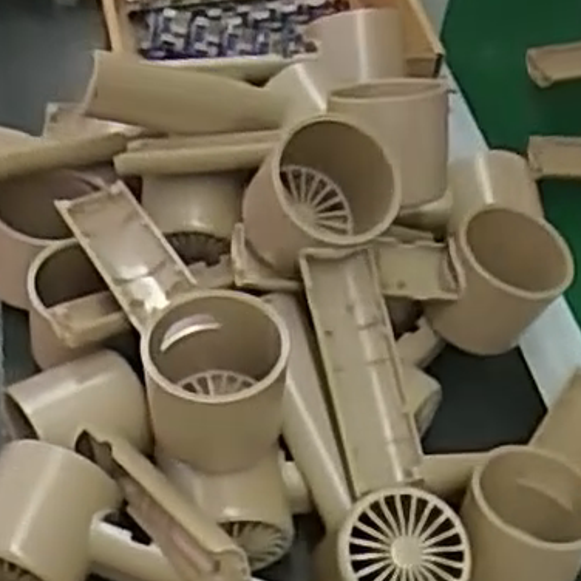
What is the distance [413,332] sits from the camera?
50.4 centimetres

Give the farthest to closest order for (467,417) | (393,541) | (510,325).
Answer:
(467,417) > (510,325) > (393,541)

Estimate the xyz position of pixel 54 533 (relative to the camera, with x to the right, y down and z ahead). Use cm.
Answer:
(-9.6, 9.9, 41.1)

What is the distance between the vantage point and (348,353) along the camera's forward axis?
442mm

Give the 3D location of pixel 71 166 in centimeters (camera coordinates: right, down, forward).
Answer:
(-11.3, -6.4, 52.9)

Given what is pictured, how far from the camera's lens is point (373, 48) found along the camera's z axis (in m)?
0.62

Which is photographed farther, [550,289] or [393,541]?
[550,289]

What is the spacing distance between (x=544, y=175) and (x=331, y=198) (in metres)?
0.20

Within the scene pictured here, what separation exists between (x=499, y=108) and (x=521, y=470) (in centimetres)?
45.9

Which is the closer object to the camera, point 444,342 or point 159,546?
point 159,546

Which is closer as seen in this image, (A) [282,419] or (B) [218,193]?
(A) [282,419]

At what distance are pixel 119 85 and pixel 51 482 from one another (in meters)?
0.19

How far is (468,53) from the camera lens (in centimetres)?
81.6

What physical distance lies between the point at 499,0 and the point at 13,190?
2.292ft

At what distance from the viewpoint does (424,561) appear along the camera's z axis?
400 mm

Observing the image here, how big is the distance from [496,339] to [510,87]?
399 millimetres

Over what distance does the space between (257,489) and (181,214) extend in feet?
0.49

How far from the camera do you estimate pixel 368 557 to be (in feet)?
1.31

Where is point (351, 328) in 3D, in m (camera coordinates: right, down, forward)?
(0.027, 0.017, 0.444)

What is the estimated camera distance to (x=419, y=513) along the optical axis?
40.8 cm

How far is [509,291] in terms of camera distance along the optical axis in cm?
46.9

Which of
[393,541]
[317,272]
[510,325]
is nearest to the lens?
[393,541]

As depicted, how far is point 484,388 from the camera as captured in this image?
20.95 inches
